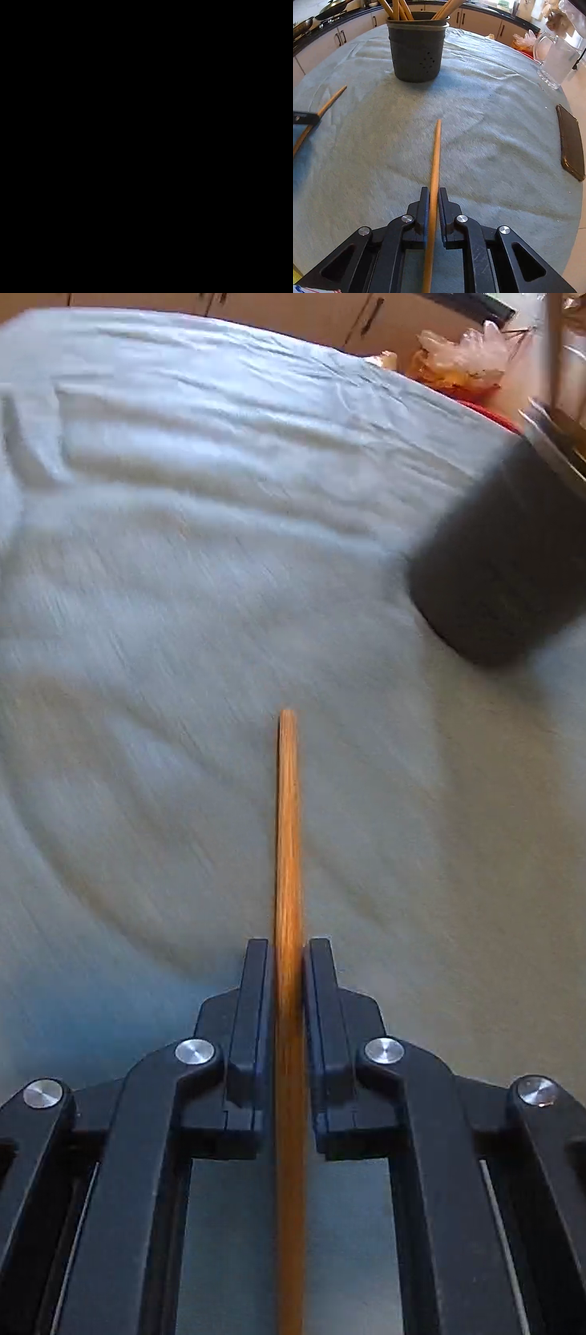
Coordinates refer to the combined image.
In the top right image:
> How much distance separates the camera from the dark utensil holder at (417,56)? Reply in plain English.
The distance between the lens and the dark utensil holder at (417,56) is 15.1 centimetres.
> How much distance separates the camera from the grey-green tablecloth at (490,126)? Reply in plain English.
The distance between the lens and the grey-green tablecloth at (490,126) is 16.5 centimetres.
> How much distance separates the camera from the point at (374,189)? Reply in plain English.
The distance between the lens and the point at (374,189) is 11.9 centimetres.
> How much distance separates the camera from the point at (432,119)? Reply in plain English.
The distance between the lens and the point at (432,119) is 16.0 centimetres.
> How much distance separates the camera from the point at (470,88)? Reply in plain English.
The distance between the lens and the point at (470,88) is 19.4 centimetres.
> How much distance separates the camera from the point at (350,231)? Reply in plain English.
The distance between the lens and the point at (350,231) is 9.5 centimetres.
